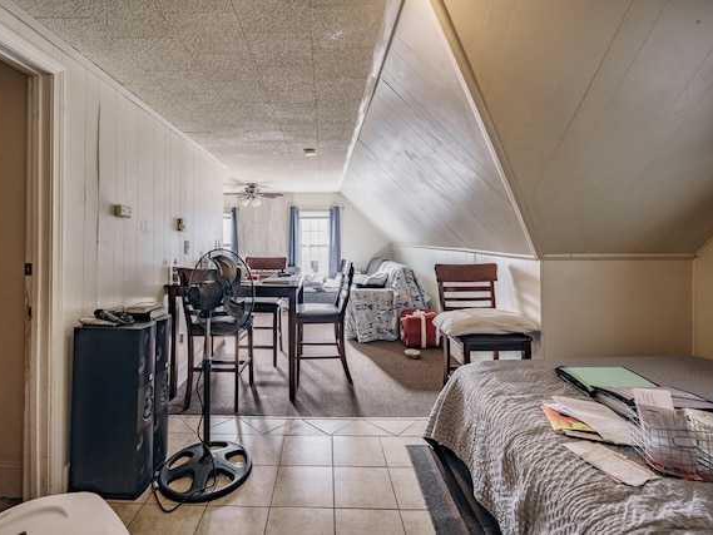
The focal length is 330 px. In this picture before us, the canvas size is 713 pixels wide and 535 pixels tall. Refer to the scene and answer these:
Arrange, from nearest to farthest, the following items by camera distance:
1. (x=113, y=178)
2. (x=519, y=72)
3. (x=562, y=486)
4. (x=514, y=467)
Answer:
(x=562, y=486)
(x=514, y=467)
(x=519, y=72)
(x=113, y=178)

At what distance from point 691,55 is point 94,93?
8.93ft

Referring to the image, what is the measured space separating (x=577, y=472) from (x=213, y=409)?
2232 millimetres

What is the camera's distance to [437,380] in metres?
2.94

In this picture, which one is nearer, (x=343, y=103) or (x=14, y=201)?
(x=14, y=201)

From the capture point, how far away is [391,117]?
250cm

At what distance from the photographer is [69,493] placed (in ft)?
4.94

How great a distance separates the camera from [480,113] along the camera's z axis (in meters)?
1.64

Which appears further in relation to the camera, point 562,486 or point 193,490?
point 193,490

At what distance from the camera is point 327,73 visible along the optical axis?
1908mm

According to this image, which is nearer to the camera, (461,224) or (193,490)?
(193,490)

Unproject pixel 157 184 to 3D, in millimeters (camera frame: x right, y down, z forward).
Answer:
(-1513, -626, 2477)

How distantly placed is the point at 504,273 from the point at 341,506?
6.58 feet

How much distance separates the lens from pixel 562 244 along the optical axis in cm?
218

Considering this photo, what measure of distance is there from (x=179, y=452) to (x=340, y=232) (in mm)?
5347

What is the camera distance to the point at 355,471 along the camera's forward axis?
171cm

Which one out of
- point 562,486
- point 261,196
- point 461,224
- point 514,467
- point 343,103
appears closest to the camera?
point 562,486

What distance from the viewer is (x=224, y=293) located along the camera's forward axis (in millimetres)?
1709

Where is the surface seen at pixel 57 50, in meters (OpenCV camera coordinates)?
(-1.43, -1.03, 1.54)

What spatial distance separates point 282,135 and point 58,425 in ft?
8.39

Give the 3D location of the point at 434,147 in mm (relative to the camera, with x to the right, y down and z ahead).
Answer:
(551, -859, 2417)

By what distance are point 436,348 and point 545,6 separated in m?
3.18

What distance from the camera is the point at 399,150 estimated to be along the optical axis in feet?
9.59
